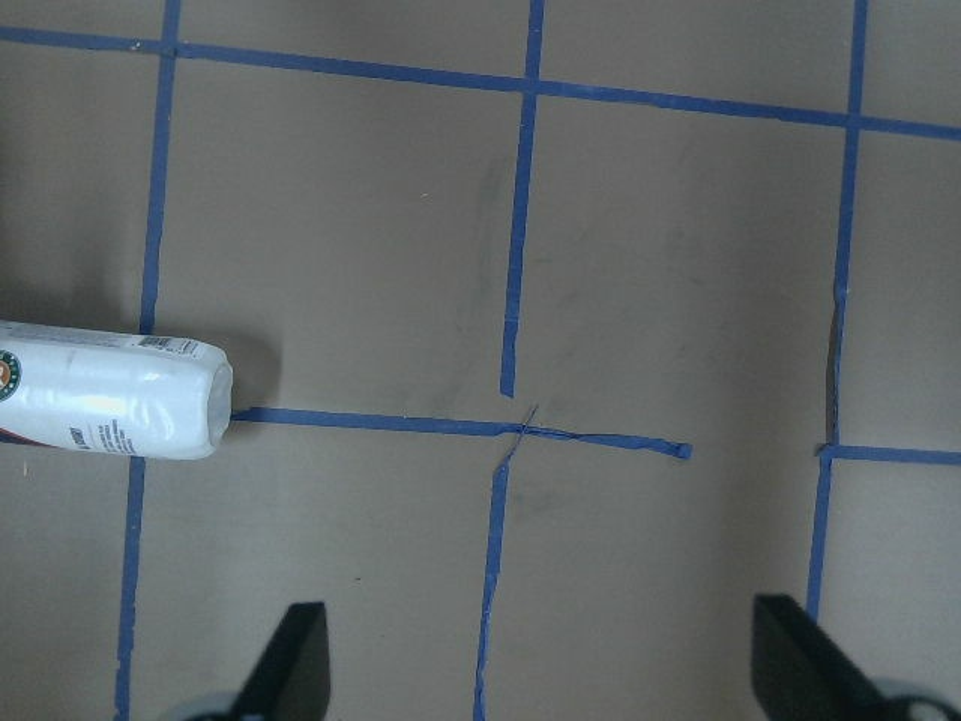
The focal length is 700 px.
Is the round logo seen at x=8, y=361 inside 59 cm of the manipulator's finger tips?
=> yes
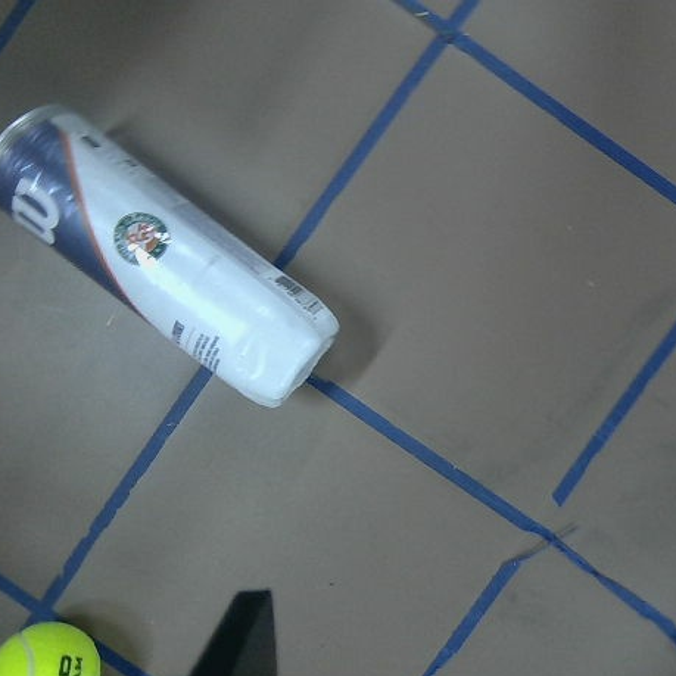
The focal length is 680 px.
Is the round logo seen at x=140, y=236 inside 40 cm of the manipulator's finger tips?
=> yes
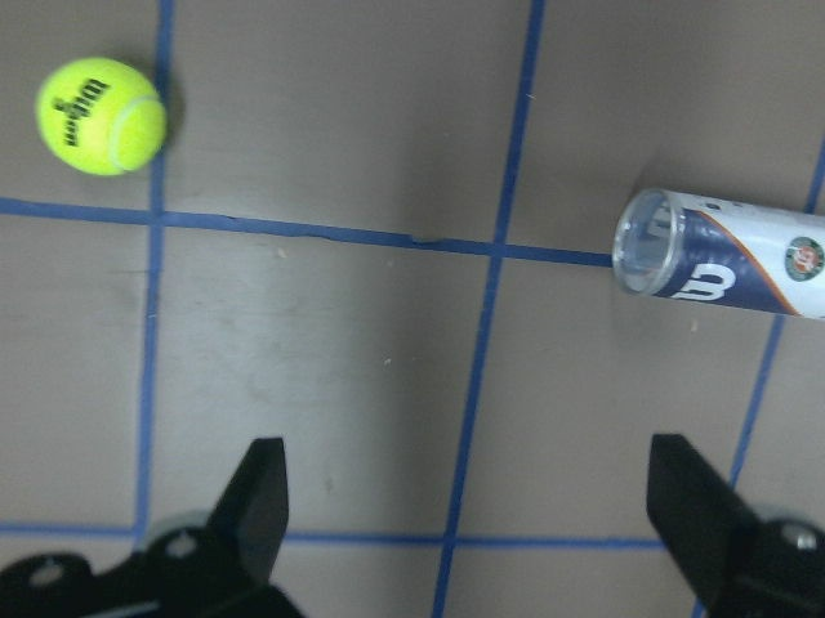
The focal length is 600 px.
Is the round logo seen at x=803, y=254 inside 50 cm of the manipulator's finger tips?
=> yes
